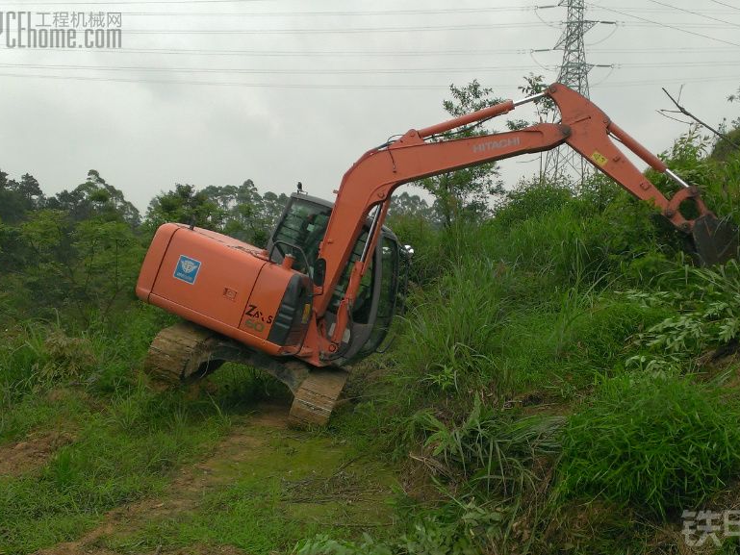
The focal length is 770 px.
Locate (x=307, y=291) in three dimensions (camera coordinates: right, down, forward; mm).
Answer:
(-554, 128, 6876)

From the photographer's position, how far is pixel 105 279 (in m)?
10.8

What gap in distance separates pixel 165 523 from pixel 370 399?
8.16ft

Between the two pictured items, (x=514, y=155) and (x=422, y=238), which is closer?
(x=514, y=155)

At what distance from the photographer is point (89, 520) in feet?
16.3

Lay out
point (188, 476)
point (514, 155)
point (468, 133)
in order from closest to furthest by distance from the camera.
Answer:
1. point (188, 476)
2. point (514, 155)
3. point (468, 133)

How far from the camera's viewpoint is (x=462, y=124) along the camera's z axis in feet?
22.7

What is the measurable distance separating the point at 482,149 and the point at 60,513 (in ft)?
14.4

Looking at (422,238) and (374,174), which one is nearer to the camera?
(374,174)

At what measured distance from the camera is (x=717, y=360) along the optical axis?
5.36 meters

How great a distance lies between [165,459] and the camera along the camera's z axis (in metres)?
6.06

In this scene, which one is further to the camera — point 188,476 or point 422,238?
point 422,238

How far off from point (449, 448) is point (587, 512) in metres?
1.00

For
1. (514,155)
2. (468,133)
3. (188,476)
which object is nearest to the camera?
(188,476)

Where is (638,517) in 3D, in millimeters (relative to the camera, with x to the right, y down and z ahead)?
(1339, 1200, 3770)

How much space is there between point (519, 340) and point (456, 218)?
5416 mm

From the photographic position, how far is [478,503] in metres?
4.31

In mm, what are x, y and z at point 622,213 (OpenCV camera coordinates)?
(2744, -702, 8233)

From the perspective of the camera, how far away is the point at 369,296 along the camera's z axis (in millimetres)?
7623

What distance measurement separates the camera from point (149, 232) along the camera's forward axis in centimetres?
1221

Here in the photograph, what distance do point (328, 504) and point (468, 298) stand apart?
7.11 ft

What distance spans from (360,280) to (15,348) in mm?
3618

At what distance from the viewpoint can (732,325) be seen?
17.7 ft
